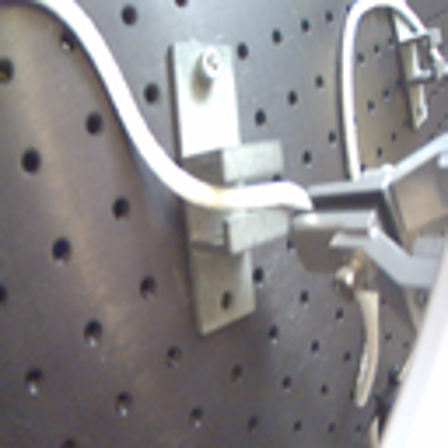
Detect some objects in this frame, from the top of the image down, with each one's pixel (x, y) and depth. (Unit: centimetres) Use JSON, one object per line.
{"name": "metal mounting bracket", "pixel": [407, 40], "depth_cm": 25.1}
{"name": "metal screw", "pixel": [211, 64], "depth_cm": 14.3}
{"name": "metal mounting bracket", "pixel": [222, 243], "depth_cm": 12.8}

